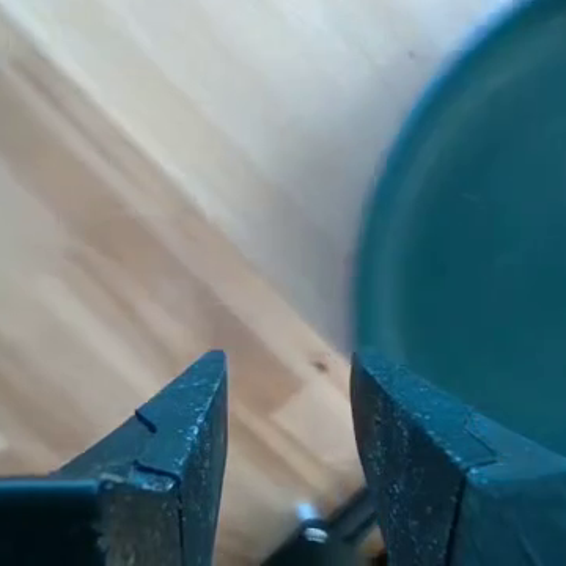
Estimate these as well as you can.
Operator check: the dark plate at (565, 236) left or right of TCP? Reply in plain English.
The answer is right.
Robot self-check: advance 5.5 inches in gripper direction; still short of the dark plate at (565, 236)? Answer yes or no.
No.
